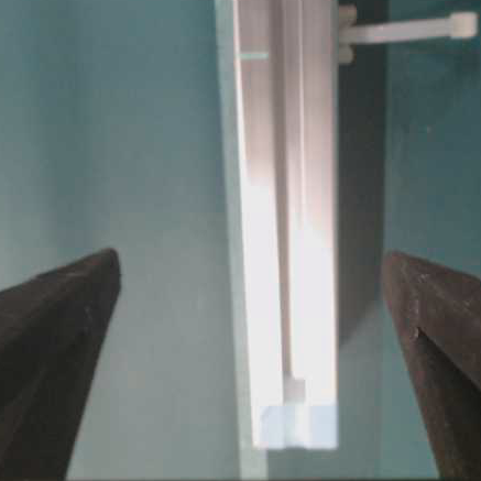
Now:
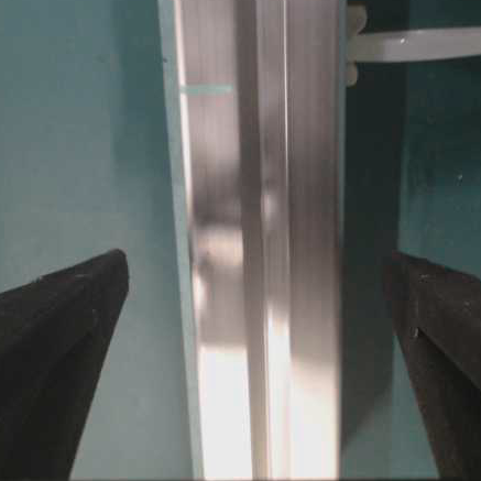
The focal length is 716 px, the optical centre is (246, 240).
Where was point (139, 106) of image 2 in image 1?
[203, 80]
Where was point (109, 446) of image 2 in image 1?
[175, 336]
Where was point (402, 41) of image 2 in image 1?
[381, 28]
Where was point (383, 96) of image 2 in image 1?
[372, 71]
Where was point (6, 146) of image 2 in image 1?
[110, 110]
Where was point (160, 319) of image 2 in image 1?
[214, 237]
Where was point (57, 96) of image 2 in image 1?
[147, 74]
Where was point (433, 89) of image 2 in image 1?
[406, 66]
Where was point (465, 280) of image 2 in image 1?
on the gripper
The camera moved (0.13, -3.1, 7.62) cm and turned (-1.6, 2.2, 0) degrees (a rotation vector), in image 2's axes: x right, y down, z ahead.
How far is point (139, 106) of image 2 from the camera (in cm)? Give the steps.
Same point in image 1: (203, 80)
Lens distortion: small
Corrected for the turn = (203, 80) rotated by (1.6, -2.2, 0) degrees = (175, 58)
Shift in y = 58 - 106 = -48 px
Pixels from centre = 58 - 240 = -182 px
Depth = (focal length * move down - pixels from centre * move ahead) / shift = (716 * (-3.1) - (-182) * 7.62) / (-48) = (-2219.6 - (-1386.84)) / (-48) = -832.76 / (-48) = 17.3 cm
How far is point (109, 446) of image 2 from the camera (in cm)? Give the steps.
Same point in image 1: (175, 336)
Lens distortion: small
Corrected for the turn = (175, 336) rotated by (1.6, -2.2, 0) degrees = (147, 316)
Shift in y = 316 - 446 = -130 px
Pixels from centre = 316 - 240 = 76 px
Depth = (focal length * move down - pixels from centre * move ahead) / shift = (716 * (-3.1) - 76 * 7.62) / (-130) = (-2219.6 - 579.12) / (-130) = -2798.72 / (-130) = 21.5 cm
